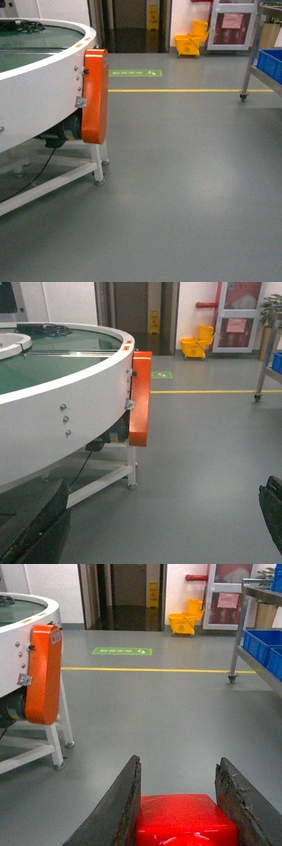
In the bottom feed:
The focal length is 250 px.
Prompt: Work out how far the glossy red block at pixel (186,824) is from the camera's viewpoint. Report lengths in centimeters. Format: JSON
Response: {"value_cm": 8}

Prompt: Tell me the distance from the camera to the surface at (23,688). Report lengths in centimeters. Format: JSON
Response: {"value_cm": 114}

Prompt: Estimate the distance between the camera and the surface at (226,799). Report lengths in centimeters. Format: JSON
Response: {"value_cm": 8}

